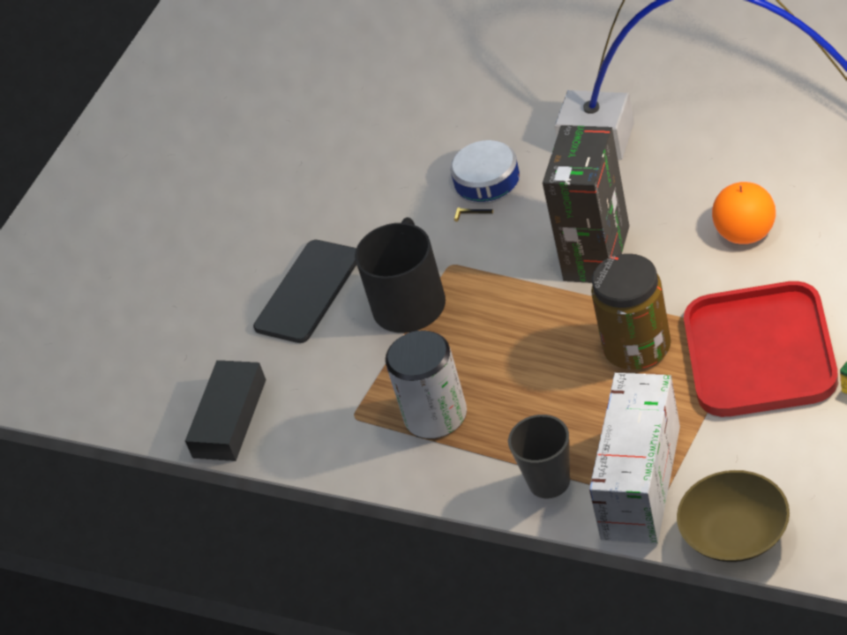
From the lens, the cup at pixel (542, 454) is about 7.5 ft away.
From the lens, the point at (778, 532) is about 7.1 ft away.
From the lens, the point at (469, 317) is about 8.1 ft away.
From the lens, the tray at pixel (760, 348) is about 7.7 ft away.
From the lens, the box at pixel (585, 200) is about 7.8 ft away.
